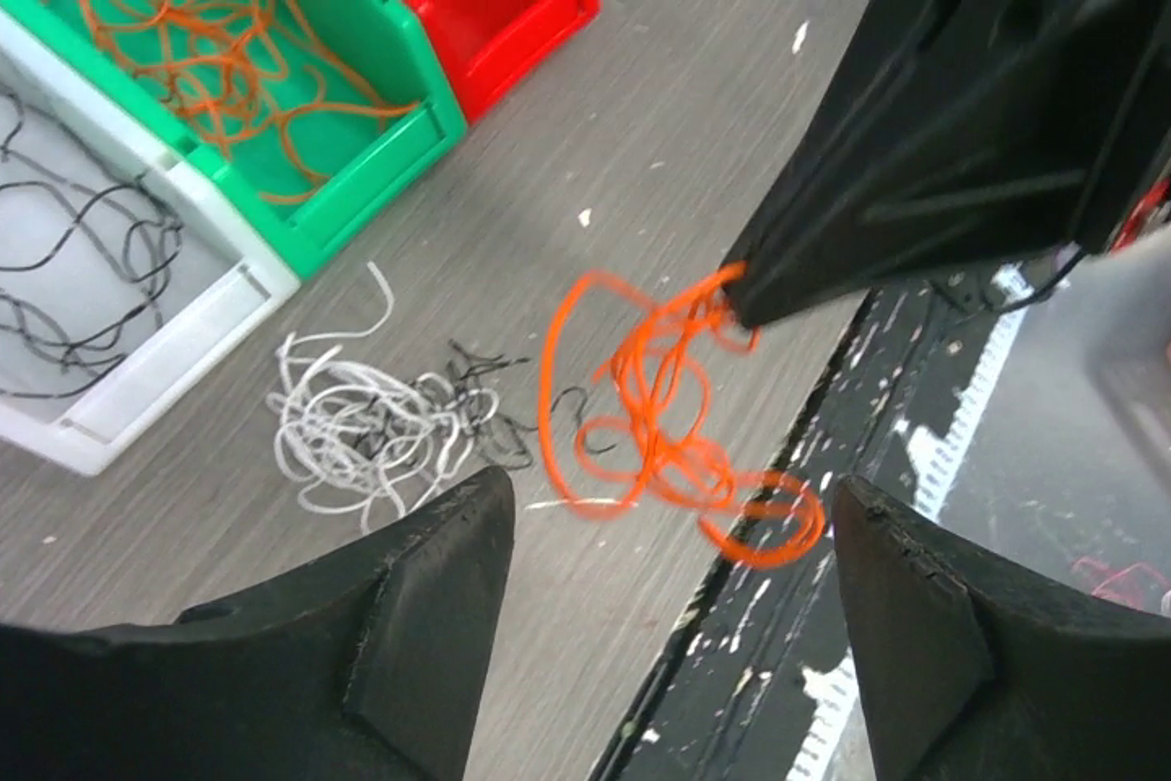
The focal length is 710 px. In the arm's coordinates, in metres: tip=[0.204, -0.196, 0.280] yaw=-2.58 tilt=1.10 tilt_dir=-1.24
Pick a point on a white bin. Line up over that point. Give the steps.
White bin: at (171, 375)
Going straight down, the gripper lands at: (484, 505)
Gap right in the image ≈ -0.143 m
Gap up in the image ≈ 0.054 m
Image right, in the arm's axes = (cos(yaw), sin(yaw)) = (cos(-2.58), sin(-2.58)) = (-0.846, -0.533)
Image up, in the arm's axes = (-sin(yaw), cos(yaw)) = (0.533, -0.846)
Move = gap right × image right + gap up × image up = -0.143 × (-0.846, -0.533) + 0.054 × (0.533, -0.846) = (0.150, 0.031) m
Goal = tip + move = (0.204, -0.196) + (0.150, 0.031) = (0.354, -0.165) m
Distance to move = √(0.150² + 0.031²) = 0.153 m
Lined up already (within 0.02 m)? 0.153 ≥ 0.02, so no
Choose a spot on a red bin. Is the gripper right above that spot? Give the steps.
Red bin: at (514, 33)
Going straight down, the gripper lands at: (484, 505)
Gap right in the image ≈ -0.004 m
Gap up in the image ≈ 0.252 m
Image right, in the arm's axes = (cos(yaw), sin(yaw)) = (cos(-2.58), sin(-2.58)) = (-0.846, -0.533)
Image up, in the arm's axes = (-sin(yaw), cos(yaw)) = (0.533, -0.846)
Move = gap right × image right + gap up × image up = -0.004 × (-0.846, -0.533) + 0.252 × (0.533, -0.846) = (0.138, -0.211) m
Goal = tip + move = (0.204, -0.196) + (0.138, -0.211) = (0.342, -0.407) m
Distance to move = √(0.138² + (-0.211)²) = 0.252 m
Lined up (within 0.02 m)? 0.252 ≥ 0.02, so no
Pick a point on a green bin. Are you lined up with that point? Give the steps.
Green bin: at (374, 163)
Going straight down, the gripper lands at: (484, 505)
Gap right in the image ≈ -0.068 m
Gap up in the image ≈ 0.166 m
Image right, in the arm's axes = (cos(yaw), sin(yaw)) = (cos(-2.58), sin(-2.58)) = (-0.846, -0.533)
Image up, in the arm's axes = (-sin(yaw), cos(yaw)) = (0.533, -0.846)
Move = gap right × image right + gap up × image up = -0.068 × (-0.846, -0.533) + 0.166 × (0.533, -0.846) = (0.146, -0.104) m
Goal = tip + move = (0.204, -0.196) + (0.146, -0.104) = (0.350, -0.300) m
Distance to move = √(0.146² + (-0.104)²) = 0.179 m
Lined up (within 0.02 m)? 0.179 ≥ 0.02, so no
